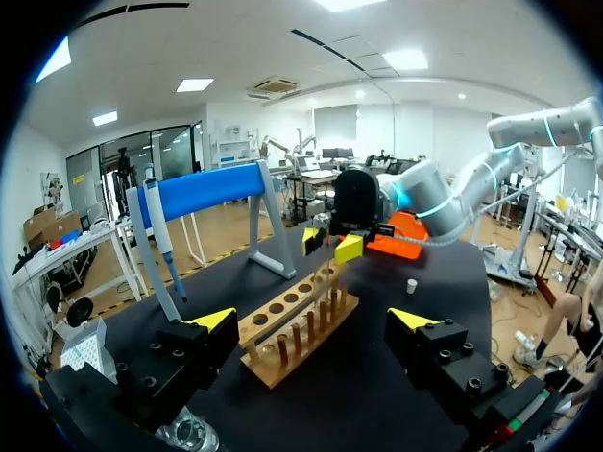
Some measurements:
[request] Between the rack seen at (296, 328) and the spot at pixel (352, 74), how much farther out is the latter?
[reply] About 2.74 metres further away.
[request] Pick the farther one: the spot at pixel (417, 322) or the spot at pixel (218, 133).
[reply] I think the spot at pixel (218, 133).
[request] When you look at this picture and think about how far things are from the camera, which would you say is nearer, the spot at pixel (319, 171) or the spot at pixel (162, 176)?
[reply] The spot at pixel (319, 171) is nearer.
[request] Depth to the spot at pixel (163, 107), please.
[reply] About 3.30 metres from the camera.
